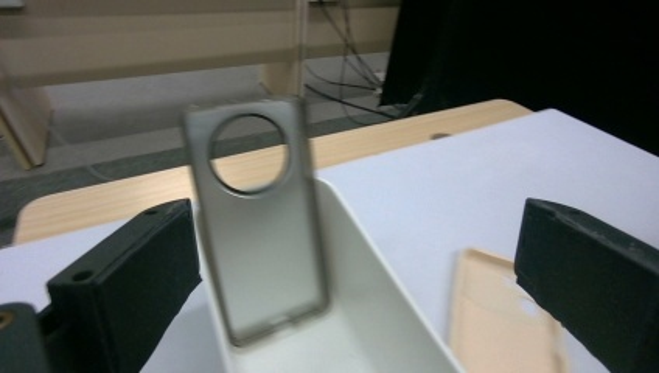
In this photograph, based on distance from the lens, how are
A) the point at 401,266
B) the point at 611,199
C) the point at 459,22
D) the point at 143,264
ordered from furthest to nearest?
the point at 459,22, the point at 611,199, the point at 401,266, the point at 143,264

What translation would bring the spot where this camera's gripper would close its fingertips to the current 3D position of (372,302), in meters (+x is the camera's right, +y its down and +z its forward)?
(0.017, 0.064, 0.097)

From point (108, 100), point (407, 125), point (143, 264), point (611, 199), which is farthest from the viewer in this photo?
point (108, 100)

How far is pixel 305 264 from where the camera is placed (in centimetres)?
25.1

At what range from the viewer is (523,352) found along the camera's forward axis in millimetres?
259

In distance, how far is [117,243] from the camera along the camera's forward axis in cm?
6.9

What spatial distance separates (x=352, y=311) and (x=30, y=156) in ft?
5.540

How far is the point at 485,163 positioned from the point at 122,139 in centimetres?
166.7

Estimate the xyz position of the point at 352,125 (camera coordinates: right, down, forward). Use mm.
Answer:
(122, -337, 1832)

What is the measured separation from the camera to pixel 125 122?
171.6 centimetres

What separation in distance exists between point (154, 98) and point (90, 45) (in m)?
0.684

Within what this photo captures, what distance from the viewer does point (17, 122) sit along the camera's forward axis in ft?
4.310

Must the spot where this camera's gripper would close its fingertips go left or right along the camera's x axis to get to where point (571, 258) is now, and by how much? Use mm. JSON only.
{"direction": "right", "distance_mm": 44}

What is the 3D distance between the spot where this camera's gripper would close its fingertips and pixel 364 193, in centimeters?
27.7

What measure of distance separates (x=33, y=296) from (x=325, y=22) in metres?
1.586

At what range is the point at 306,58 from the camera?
1.658m

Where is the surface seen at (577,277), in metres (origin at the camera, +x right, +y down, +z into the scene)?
(0.054, 0.020, 0.073)

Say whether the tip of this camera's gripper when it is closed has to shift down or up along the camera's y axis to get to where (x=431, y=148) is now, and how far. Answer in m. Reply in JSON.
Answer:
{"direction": "up", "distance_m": 0.062}

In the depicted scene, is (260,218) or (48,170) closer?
(260,218)

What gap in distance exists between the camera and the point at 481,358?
25.2 centimetres

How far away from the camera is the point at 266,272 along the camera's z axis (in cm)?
23.8

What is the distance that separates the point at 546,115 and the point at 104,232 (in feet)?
2.179

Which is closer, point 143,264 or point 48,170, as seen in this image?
point 143,264

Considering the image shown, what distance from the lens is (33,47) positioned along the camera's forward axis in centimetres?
119.1

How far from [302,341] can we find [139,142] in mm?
1641

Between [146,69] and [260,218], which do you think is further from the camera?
[146,69]

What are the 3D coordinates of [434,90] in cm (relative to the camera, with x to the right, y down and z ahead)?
(46.2, -42.4, 148.3)
